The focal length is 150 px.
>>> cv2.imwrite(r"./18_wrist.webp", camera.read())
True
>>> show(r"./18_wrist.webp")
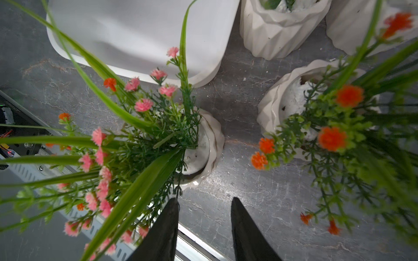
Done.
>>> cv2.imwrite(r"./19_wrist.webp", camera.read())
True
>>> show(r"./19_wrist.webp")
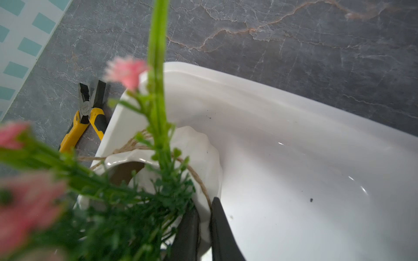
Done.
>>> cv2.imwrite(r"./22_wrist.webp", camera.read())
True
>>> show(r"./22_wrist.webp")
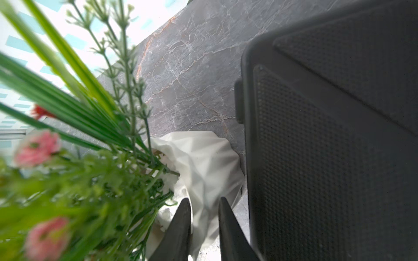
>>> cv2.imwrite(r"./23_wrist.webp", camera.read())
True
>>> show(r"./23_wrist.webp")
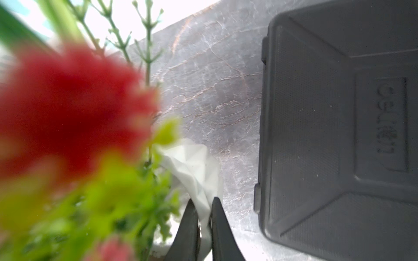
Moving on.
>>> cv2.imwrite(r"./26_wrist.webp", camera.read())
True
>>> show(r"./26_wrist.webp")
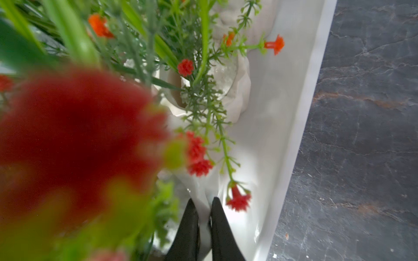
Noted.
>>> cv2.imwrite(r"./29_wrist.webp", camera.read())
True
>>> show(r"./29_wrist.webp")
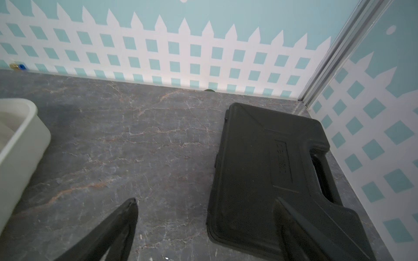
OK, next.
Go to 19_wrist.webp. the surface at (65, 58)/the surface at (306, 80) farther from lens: the surface at (65, 58)
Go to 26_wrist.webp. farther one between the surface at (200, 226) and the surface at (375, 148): the surface at (375, 148)
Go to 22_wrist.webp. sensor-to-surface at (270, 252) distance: 7.6 centimetres
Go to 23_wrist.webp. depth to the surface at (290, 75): 14.6 centimetres
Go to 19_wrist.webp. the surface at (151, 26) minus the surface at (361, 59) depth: 7.4 centimetres
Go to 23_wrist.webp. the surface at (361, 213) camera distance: 11.7 centimetres
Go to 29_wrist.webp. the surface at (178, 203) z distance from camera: 23.7 centimetres
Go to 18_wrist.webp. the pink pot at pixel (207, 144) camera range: 15.4 centimetres
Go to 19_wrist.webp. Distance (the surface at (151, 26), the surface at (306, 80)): 21.5 centimetres
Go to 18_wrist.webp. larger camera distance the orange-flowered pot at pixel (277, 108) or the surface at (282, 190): the surface at (282, 190)
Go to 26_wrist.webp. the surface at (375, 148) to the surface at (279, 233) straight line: 12.9 centimetres
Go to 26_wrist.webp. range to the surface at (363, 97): 15.4 centimetres
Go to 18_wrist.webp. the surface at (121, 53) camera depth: 25.4 centimetres
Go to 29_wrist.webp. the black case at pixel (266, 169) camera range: 21.7 centimetres
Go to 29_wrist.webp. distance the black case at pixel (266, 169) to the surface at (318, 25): 36.7 centimetres
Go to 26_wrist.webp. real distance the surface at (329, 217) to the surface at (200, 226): 15.7 centimetres
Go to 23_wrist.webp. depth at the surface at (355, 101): 12.5 centimetres
